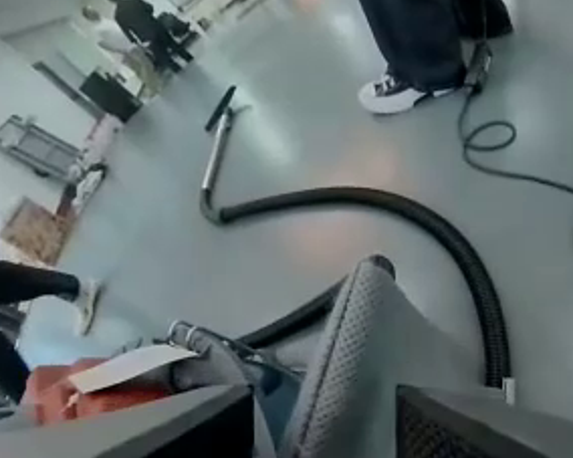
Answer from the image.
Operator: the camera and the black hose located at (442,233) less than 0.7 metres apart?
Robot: yes
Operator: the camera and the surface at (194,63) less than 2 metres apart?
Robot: no
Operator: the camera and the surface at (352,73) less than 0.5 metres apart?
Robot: no
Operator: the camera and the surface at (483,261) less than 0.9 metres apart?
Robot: yes
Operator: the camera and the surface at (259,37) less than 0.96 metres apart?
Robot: no
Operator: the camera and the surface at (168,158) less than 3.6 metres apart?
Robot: yes
